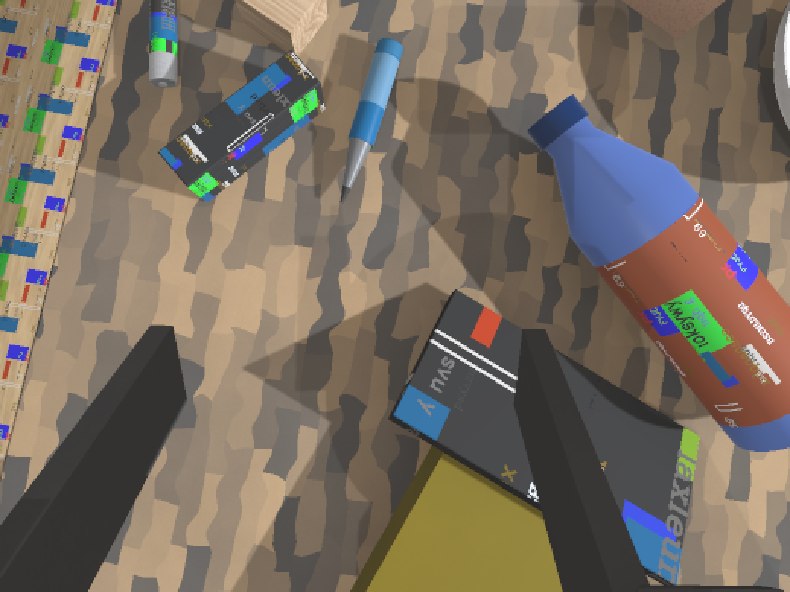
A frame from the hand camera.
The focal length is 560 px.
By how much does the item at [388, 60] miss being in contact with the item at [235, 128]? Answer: 18 millimetres
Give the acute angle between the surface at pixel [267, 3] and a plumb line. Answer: 89 deg
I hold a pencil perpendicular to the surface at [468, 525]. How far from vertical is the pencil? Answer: 0 deg
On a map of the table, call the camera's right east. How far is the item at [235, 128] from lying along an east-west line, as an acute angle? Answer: 41 deg
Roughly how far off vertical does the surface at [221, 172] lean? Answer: 0 deg
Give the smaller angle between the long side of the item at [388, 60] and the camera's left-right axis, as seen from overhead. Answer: 74 deg
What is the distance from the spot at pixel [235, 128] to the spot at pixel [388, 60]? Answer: 94 millimetres
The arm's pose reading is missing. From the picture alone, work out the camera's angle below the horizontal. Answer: 86 deg
